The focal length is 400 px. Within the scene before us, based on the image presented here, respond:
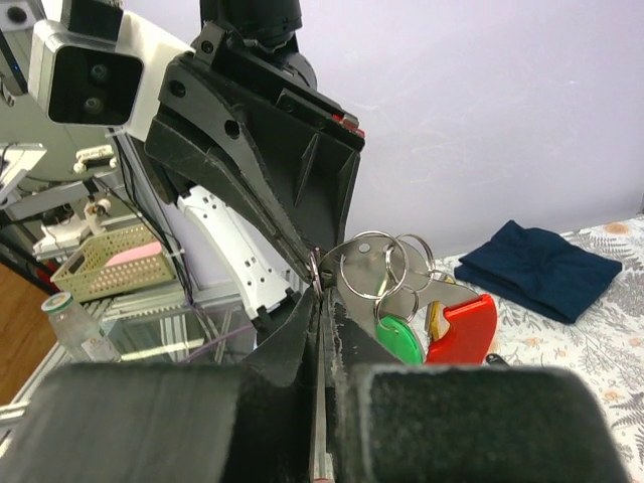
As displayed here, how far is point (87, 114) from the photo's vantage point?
19.4cm

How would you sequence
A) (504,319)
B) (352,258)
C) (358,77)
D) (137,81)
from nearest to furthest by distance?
(352,258), (137,81), (504,319), (358,77)

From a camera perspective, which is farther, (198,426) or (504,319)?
(504,319)

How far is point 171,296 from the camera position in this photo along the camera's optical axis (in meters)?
0.906

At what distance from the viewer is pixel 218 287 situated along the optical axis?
2.902 feet

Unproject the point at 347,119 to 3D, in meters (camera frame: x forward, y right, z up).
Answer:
(0.205, 0.011, 0.066)

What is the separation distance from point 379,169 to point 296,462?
0.749 metres

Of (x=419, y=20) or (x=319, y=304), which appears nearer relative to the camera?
(x=319, y=304)

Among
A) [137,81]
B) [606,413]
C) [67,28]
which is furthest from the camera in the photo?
[606,413]

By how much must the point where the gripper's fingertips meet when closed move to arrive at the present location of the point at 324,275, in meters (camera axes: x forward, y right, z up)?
(0.001, 0.000, 0.007)

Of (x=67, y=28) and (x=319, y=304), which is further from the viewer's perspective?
(x=67, y=28)

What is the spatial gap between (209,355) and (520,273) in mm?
569

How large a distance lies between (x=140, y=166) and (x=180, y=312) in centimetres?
31.9

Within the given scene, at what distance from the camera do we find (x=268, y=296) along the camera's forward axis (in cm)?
53.1

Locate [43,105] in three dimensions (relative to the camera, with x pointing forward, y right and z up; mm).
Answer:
(182, -132, 66)

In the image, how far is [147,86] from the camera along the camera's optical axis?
0.203 m

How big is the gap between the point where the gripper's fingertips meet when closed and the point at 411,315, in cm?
3.5

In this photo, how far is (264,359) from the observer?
0.081 m

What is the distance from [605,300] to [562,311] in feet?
0.287

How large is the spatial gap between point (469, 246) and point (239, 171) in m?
0.779

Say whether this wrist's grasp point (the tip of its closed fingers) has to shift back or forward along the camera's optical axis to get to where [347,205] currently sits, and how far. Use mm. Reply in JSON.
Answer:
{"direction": "forward", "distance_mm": 45}

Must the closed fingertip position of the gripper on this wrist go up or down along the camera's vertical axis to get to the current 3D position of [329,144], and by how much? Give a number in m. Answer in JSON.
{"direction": "up", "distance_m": 0.069}

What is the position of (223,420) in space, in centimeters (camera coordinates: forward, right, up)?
(3.1, -0.8, -1.4)

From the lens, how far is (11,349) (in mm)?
1791

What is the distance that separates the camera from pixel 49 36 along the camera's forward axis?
17.3 cm

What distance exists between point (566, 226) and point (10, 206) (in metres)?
1.101

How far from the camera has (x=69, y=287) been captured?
0.955 meters
